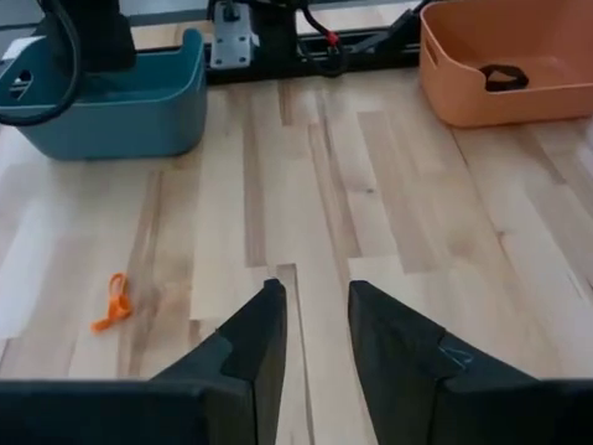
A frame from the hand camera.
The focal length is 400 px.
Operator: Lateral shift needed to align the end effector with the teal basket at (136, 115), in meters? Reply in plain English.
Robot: The lateral move that lines the hand up with the teal basket at (136, 115) is 0.147 m to the left.
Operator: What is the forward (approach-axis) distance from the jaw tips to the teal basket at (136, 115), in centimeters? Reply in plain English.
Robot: Along the gripper's pointing direction, the teal basket at (136, 115) lies ahead of the fingertips by 29.0 cm.
